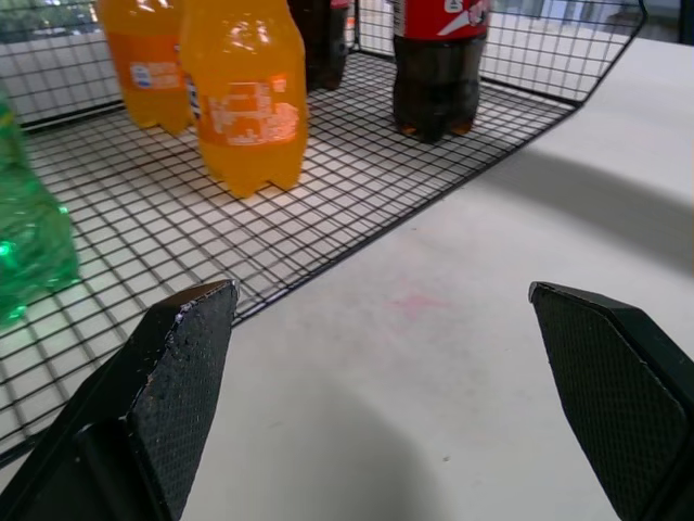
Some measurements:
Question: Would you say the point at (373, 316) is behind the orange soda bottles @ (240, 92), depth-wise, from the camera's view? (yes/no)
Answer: no

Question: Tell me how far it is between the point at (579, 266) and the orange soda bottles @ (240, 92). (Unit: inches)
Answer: roughly 7.1 inches

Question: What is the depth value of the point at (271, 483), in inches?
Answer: That's 4.8 inches.

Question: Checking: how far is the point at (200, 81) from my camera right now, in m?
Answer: Maybe 0.202 metres.

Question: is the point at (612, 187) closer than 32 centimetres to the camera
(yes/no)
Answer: yes

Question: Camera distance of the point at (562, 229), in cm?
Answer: It's roughly 22.1 centimetres from the lens.

